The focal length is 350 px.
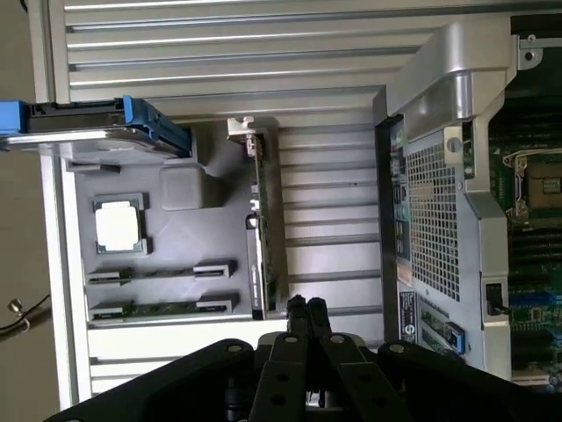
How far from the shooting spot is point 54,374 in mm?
1230

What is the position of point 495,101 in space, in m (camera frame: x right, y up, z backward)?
(0.137, 0.072, -0.217)

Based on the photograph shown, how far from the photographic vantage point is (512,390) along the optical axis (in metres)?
0.081

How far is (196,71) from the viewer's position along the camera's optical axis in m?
0.367

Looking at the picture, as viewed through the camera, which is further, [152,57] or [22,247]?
[22,247]

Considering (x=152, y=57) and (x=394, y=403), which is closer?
(x=394, y=403)

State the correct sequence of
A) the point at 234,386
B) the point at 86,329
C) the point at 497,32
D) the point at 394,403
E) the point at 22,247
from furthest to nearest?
1. the point at 22,247
2. the point at 86,329
3. the point at 497,32
4. the point at 234,386
5. the point at 394,403

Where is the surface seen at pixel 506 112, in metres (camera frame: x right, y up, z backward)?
(0.231, 0.105, -0.350)

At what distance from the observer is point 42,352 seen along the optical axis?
1.228 m

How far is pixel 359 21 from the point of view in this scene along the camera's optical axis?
1.189ft

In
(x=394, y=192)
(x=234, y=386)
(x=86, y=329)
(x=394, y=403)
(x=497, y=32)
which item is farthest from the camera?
(x=86, y=329)

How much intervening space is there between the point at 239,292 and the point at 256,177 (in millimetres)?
133

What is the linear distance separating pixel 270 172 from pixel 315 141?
59mm

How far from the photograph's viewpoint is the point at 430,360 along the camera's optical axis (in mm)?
97

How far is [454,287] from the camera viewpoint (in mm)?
239

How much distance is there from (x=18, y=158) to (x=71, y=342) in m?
1.114

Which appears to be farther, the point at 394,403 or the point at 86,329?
the point at 86,329

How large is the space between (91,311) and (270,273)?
0.188 meters

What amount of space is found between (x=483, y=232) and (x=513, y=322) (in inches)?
8.79

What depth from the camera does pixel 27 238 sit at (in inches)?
47.03

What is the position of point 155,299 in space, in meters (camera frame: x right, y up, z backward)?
(-0.132, -0.090, -0.367)

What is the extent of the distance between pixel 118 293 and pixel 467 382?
0.360 meters

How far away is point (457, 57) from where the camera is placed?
8.08 inches
